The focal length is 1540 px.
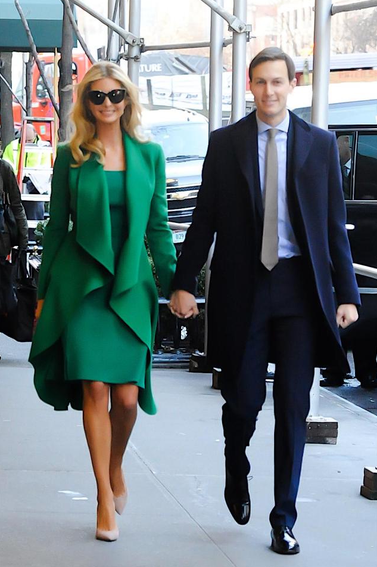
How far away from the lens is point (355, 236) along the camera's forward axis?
580 inches

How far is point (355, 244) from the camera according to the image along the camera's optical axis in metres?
14.8

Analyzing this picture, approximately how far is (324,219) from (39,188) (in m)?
23.1

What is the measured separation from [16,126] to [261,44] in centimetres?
1822

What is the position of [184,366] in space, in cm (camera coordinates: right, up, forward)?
(-4, -72, 1322)

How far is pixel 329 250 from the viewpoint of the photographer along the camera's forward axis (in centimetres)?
598

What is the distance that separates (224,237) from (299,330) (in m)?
0.47

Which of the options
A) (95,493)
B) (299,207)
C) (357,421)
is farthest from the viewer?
(357,421)

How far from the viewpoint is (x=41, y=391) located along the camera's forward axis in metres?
6.40

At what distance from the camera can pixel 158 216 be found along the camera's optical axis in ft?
21.1

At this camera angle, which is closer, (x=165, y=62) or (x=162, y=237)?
(x=162, y=237)

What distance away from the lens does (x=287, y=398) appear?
5.88m

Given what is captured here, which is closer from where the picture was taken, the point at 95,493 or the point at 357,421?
the point at 95,493

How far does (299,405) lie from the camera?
5.89 meters

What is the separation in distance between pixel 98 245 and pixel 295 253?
0.78m

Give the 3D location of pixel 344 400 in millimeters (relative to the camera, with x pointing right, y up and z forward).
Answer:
(1138, -856, 11236)

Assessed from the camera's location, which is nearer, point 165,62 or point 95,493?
point 95,493

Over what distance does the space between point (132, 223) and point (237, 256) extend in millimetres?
454

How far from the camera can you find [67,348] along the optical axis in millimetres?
6047

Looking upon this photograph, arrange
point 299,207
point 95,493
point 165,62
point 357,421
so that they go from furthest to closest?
point 165,62 > point 357,421 > point 95,493 > point 299,207

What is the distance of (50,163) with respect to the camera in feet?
100

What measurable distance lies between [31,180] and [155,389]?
58.6 ft

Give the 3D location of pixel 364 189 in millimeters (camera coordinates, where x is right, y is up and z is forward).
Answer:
(1721, 916, 15090)
